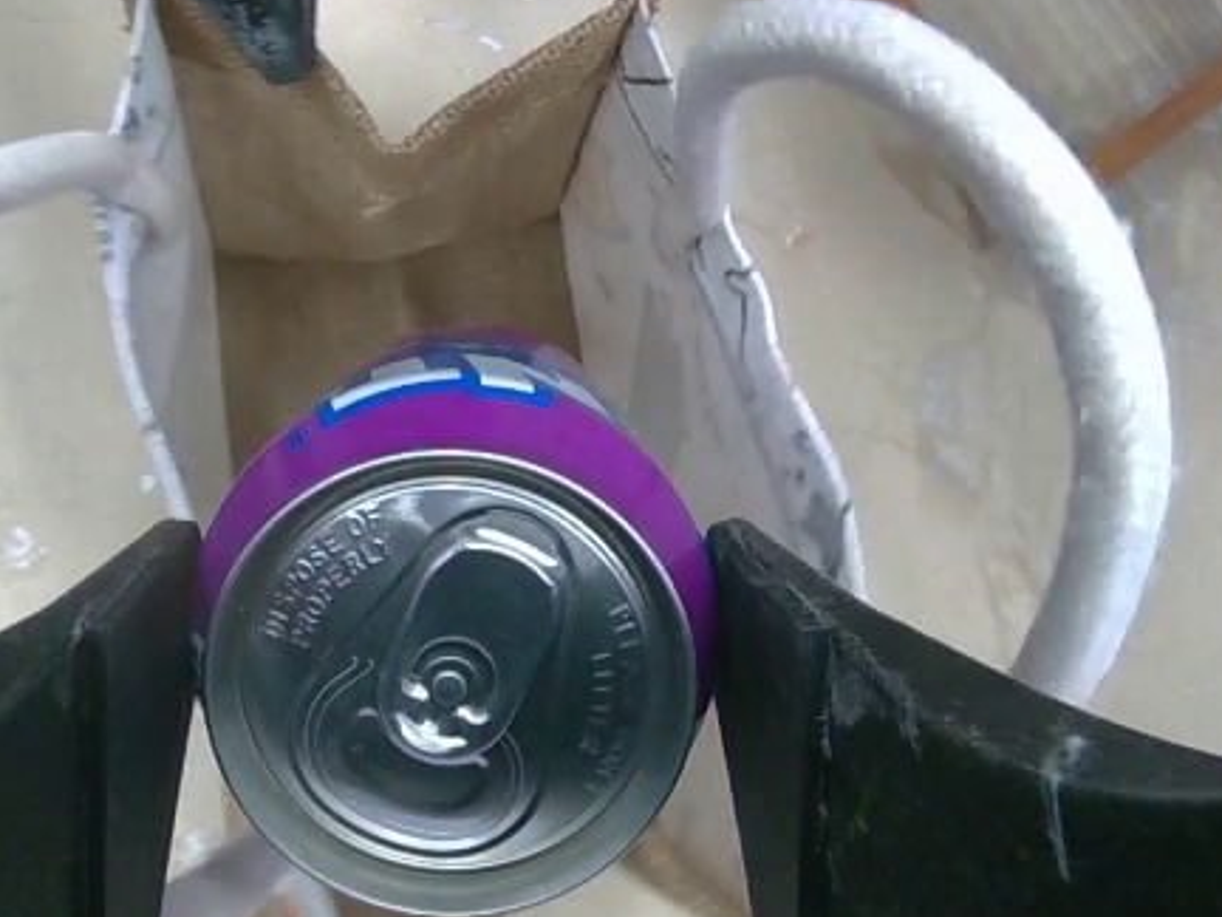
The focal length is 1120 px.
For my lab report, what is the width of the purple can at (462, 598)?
The purple can at (462, 598): about 6.0 cm.
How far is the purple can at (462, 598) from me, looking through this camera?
Somewhere near 11.9 cm.
